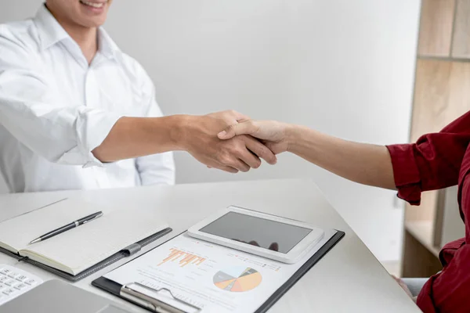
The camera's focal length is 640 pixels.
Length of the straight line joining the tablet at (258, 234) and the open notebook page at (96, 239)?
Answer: about 0.245 m
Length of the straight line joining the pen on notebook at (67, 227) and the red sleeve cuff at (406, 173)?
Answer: about 0.574 m
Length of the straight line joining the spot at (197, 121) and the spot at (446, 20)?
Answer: about 0.796 m
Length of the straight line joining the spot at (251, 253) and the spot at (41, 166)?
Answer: about 0.583 m
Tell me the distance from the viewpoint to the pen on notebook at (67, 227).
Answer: about 0.993 m
